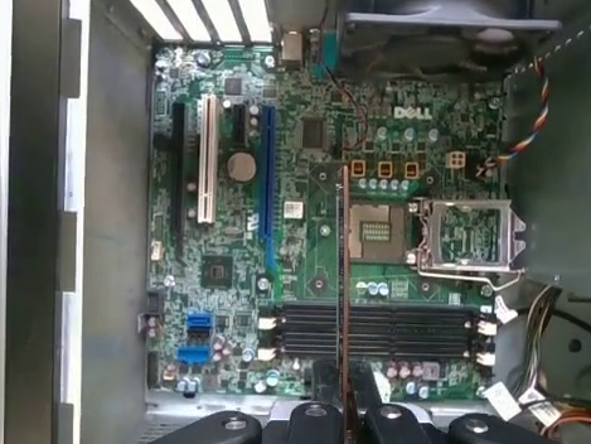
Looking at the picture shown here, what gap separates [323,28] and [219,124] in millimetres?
96

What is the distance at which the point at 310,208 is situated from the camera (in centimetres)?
34.9

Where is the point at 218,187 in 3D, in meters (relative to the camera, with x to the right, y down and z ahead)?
(-0.054, -0.024, 0.350)

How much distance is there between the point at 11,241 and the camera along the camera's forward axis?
7.74 inches

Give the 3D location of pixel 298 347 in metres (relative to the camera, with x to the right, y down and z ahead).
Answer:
(0.002, 0.087, 0.346)

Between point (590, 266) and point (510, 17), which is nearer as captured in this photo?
point (510, 17)

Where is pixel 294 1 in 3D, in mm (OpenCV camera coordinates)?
(-1, -118, 267)

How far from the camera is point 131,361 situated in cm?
33.2

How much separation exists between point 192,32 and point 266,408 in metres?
0.264

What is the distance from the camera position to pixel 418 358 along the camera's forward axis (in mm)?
346

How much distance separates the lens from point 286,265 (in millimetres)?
351

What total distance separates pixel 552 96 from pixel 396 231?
0.421 ft

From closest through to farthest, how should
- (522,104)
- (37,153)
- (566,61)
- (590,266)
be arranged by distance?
(37,153), (590,266), (566,61), (522,104)

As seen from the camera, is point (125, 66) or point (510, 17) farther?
point (125, 66)

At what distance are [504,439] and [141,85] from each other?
310mm

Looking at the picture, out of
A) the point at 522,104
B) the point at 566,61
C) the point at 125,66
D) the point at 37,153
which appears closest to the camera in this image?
the point at 37,153

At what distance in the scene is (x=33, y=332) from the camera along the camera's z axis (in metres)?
0.197

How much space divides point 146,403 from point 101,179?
17.5cm

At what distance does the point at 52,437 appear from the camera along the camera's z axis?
0.200 metres

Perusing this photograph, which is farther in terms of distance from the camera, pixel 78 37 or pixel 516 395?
pixel 516 395

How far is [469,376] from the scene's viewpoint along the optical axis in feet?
1.155

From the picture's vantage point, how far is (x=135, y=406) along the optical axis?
339mm

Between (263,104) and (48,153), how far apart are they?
0.179 m
